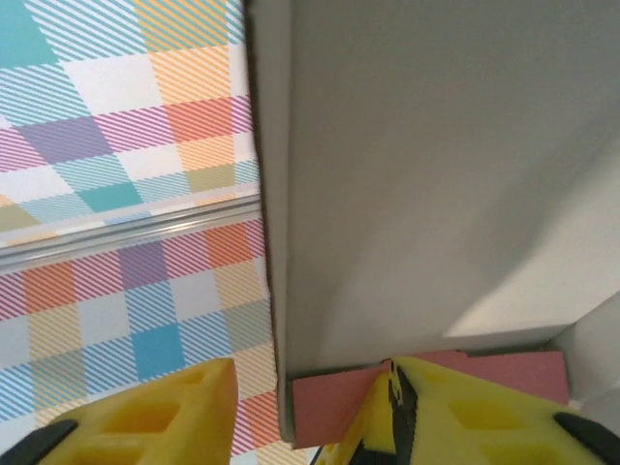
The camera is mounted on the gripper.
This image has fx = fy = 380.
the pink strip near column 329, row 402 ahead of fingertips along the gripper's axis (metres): 0.04
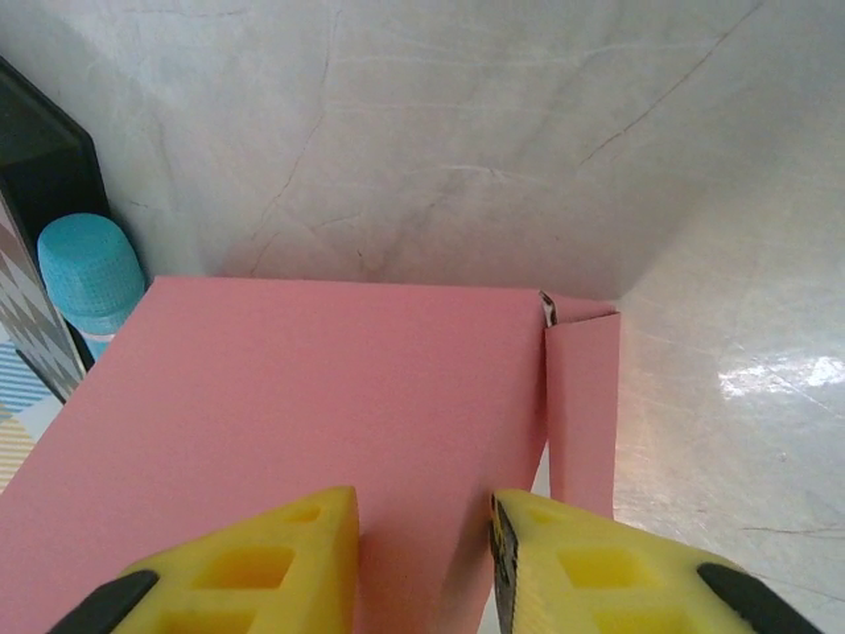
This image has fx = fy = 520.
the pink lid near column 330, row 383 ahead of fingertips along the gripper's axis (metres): 0.04
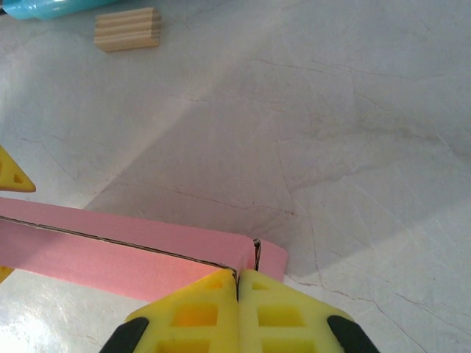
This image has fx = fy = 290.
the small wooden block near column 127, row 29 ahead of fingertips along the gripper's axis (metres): 0.22
